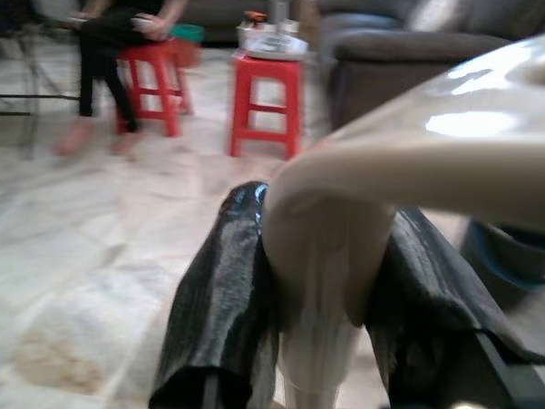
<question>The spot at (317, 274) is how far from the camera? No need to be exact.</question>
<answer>approximately 0.06 m</answer>
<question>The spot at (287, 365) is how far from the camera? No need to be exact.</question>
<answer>approximately 0.09 m</answer>
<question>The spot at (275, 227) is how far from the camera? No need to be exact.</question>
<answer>approximately 0.06 m</answer>
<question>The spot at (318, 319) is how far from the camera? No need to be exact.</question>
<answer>approximately 0.07 m</answer>
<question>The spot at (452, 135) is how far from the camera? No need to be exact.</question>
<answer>approximately 0.06 m</answer>
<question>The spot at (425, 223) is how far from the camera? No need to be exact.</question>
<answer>approximately 0.07 m</answer>
